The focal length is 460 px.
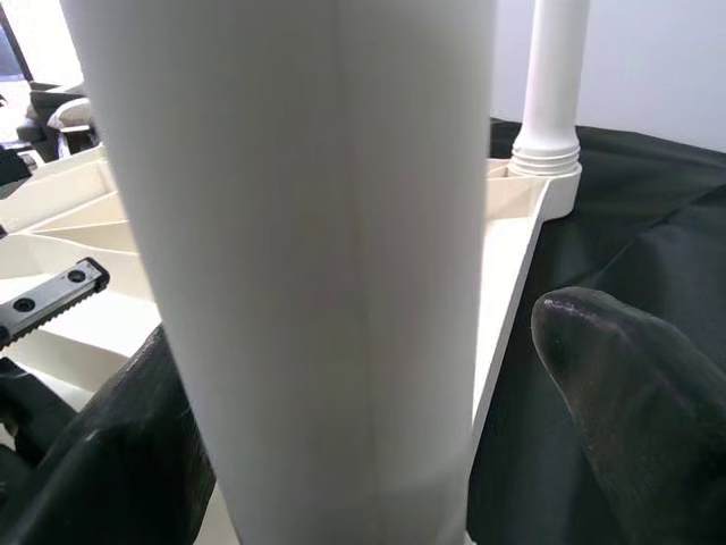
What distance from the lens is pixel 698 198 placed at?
0.378m

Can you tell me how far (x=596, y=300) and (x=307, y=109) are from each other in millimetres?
68

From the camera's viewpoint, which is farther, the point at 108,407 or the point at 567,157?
the point at 567,157

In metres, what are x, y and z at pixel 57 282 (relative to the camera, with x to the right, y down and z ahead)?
(-0.115, 0.006, 0.175)

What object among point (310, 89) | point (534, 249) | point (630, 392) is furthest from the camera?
point (534, 249)

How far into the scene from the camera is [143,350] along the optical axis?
2.84 inches

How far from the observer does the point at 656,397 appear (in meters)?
0.063

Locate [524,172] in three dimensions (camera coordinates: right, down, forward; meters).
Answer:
(0.131, -0.076, 0.372)

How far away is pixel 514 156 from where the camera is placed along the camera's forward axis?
1.246ft

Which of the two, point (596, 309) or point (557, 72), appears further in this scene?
point (557, 72)

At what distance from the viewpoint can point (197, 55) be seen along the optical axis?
0.041 metres

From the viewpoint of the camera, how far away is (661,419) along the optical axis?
0.061 m

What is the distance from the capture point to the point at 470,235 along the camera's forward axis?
5.4 cm

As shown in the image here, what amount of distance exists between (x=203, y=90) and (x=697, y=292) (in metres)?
0.308

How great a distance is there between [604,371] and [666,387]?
0.013 metres

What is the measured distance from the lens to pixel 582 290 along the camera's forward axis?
0.293 ft

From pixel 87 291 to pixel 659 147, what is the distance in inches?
20.80

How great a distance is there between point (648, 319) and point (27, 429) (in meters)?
0.163

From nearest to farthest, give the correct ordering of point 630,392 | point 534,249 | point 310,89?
point 310,89 < point 630,392 < point 534,249

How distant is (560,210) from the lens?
1.188ft

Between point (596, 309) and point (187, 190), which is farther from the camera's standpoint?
point (596, 309)

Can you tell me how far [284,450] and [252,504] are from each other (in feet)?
0.040

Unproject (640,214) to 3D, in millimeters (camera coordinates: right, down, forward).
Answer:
(219, -41, 362)
